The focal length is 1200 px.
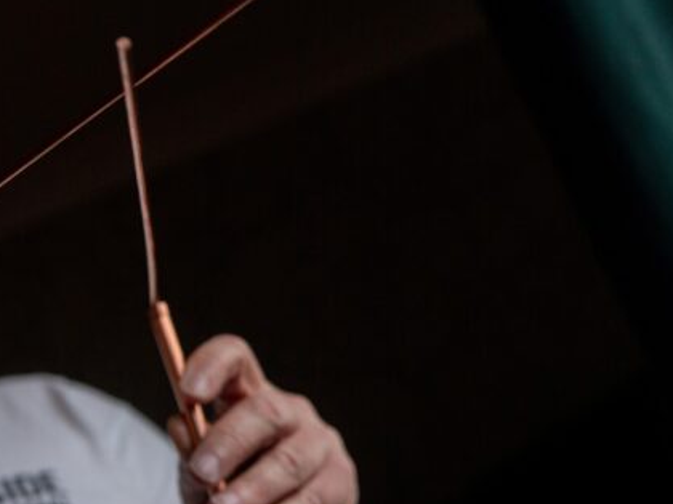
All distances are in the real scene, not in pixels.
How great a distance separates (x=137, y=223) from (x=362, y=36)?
247 millimetres

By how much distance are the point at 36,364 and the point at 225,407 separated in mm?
456

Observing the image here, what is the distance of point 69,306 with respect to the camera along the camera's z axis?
0.93 metres

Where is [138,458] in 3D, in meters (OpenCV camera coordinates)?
(-0.12, 0.12, 0.70)

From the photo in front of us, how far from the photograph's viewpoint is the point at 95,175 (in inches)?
38.7

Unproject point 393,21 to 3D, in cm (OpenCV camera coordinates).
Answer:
(5, -19, 101)

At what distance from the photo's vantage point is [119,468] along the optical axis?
68cm

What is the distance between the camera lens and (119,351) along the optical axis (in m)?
0.90

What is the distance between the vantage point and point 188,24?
1020mm

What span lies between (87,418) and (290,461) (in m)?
0.26

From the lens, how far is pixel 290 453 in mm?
481

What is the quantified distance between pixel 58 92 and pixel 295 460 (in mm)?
652

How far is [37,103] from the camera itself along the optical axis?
1052 millimetres

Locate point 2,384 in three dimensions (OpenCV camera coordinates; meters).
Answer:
(-0.21, 0.08, 0.73)

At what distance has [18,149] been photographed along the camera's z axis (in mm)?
1025

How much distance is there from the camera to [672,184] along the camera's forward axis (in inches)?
19.8

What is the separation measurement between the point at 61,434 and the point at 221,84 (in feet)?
1.30

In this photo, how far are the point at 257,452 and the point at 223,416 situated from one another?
24mm
